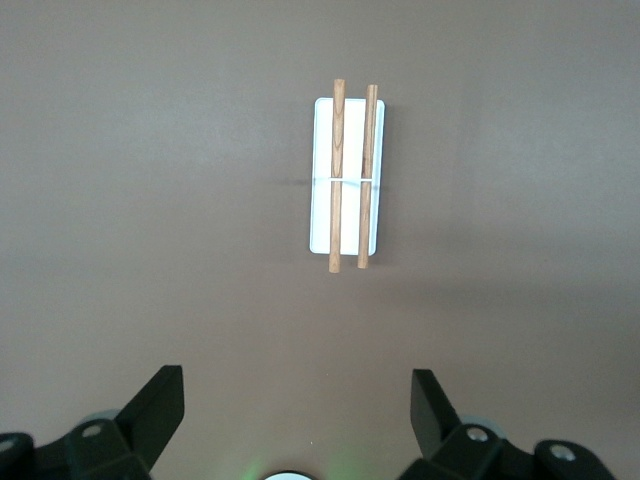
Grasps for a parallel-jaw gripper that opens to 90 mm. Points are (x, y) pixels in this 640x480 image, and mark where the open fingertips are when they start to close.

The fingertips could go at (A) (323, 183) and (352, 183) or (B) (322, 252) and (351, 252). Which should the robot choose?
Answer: A

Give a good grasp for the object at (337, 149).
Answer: [[322, 179], [353, 179]]

